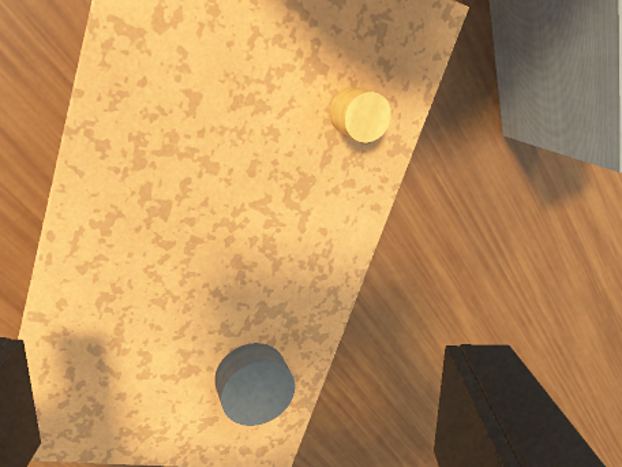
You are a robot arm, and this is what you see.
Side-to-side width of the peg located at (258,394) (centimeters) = 2
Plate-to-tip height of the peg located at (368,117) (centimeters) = 1
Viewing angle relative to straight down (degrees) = 30
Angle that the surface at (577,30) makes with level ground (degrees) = 90
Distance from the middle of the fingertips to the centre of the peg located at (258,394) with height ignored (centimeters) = 3
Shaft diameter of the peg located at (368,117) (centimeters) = 1
